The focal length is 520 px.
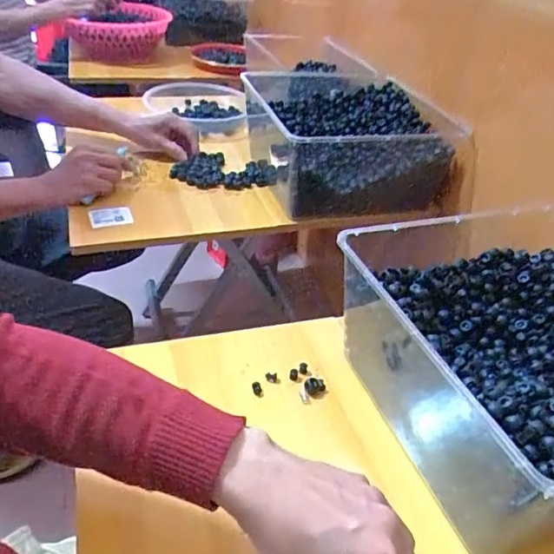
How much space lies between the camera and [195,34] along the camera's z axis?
1.729 m

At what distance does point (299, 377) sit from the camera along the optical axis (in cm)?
54.8

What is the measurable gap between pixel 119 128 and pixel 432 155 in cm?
54.9

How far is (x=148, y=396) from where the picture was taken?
0.338 meters

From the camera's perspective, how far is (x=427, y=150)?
827mm

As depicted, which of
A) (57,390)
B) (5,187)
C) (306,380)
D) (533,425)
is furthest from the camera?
(5,187)

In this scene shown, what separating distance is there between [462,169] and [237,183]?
14.63 inches

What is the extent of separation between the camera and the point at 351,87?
1.007 meters

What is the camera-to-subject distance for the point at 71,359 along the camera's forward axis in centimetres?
34.3

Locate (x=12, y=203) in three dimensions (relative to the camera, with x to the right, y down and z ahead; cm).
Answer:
(-39.0, -10.8, 77.1)

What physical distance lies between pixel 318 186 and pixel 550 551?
0.580 meters

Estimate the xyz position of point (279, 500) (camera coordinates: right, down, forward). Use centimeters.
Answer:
(0.1, 13.3, 31.1)

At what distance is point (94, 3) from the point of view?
1411mm

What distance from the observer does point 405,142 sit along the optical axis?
81.6cm

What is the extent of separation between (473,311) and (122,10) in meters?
1.376

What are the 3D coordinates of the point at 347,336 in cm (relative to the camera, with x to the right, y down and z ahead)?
(7.9, 6.6, 58.1)

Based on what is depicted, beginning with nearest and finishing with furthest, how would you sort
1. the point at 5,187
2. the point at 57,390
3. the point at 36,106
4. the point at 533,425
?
the point at 57,390 < the point at 533,425 < the point at 5,187 < the point at 36,106

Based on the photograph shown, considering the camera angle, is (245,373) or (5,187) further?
(5,187)

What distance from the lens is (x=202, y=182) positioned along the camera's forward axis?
885mm

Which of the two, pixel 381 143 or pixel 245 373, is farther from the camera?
pixel 381 143

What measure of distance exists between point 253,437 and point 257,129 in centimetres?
83.8

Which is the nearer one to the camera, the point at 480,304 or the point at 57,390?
the point at 57,390

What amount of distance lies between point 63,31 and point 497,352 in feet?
4.857
